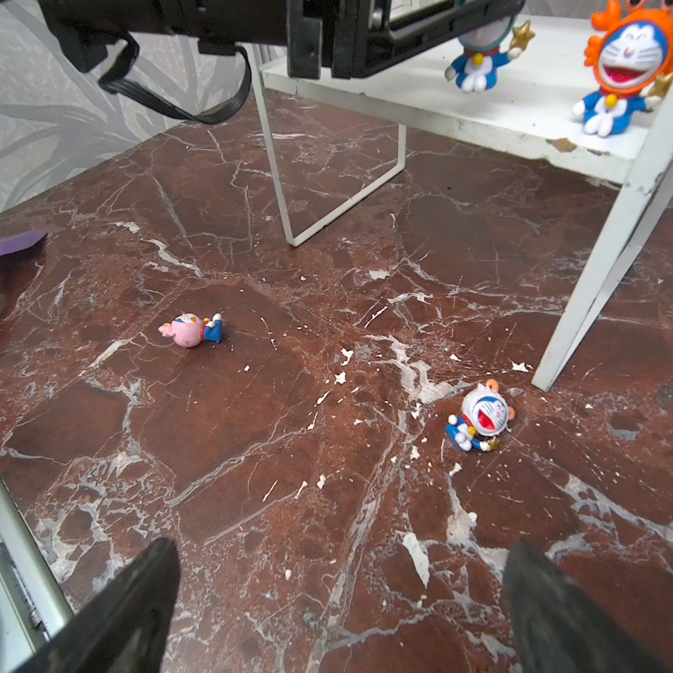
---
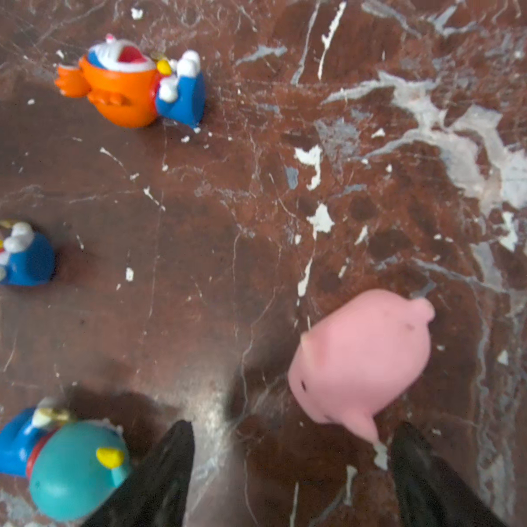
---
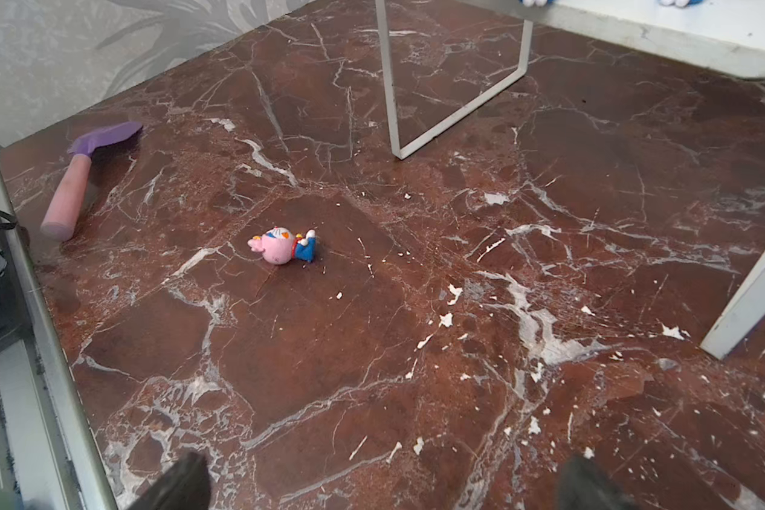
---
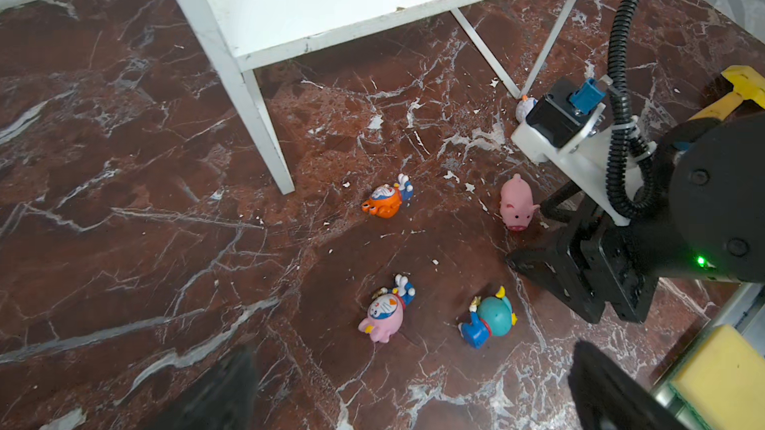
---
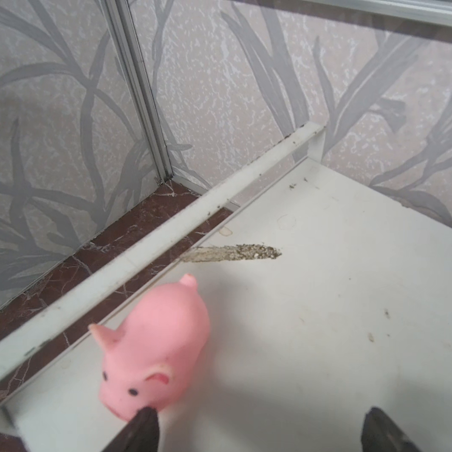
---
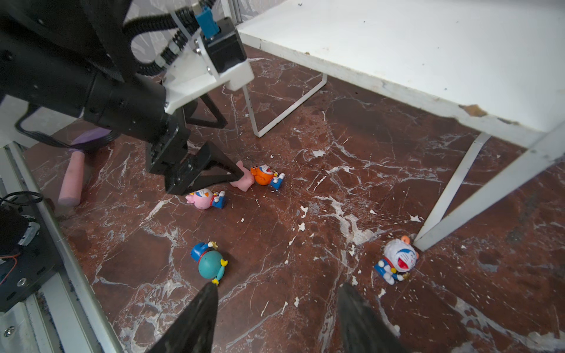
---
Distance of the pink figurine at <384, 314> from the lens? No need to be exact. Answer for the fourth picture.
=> 27 cm.
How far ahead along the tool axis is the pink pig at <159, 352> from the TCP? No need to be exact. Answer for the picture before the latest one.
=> 1 cm.
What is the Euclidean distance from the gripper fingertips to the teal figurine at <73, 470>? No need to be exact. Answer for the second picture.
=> 7 cm.
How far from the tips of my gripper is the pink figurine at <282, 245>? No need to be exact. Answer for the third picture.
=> 25 cm.
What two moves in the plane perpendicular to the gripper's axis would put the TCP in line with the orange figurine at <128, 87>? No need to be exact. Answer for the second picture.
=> 6 cm to the left, 9 cm up.
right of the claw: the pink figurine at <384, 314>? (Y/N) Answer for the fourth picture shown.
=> N.
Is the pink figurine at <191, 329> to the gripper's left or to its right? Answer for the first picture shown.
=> Left.
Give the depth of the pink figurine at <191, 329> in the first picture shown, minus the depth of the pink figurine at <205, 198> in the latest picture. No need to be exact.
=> 5 cm.
